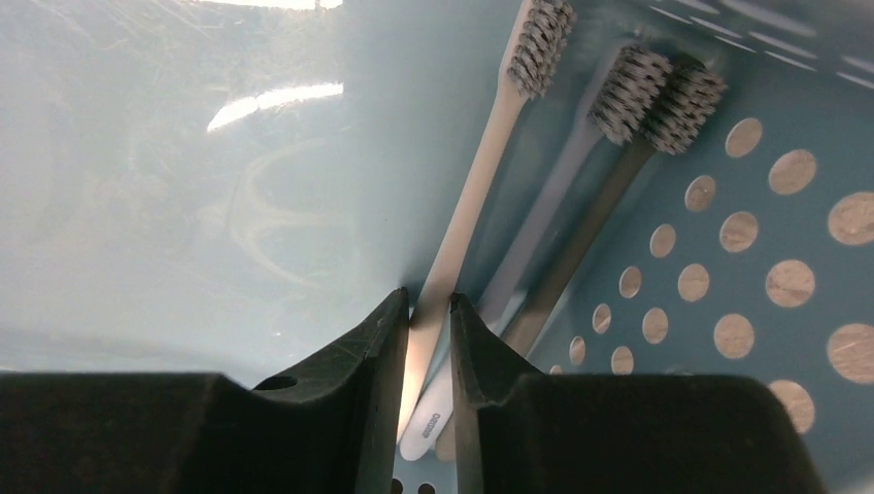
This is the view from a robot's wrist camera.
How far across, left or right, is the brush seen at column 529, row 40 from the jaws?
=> right by 1.0 inches
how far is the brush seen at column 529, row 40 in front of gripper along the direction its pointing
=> 0.7 inches
